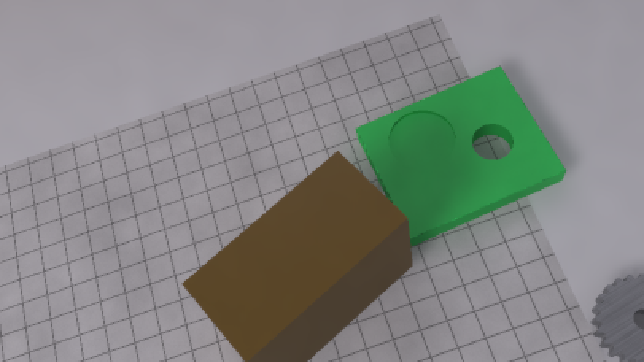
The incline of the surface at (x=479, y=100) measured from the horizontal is 0 deg.
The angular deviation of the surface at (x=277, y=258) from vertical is 90 deg.
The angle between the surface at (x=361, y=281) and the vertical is 0 deg.
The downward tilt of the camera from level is 64 deg.
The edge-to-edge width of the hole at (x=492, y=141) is 27 millimeters.
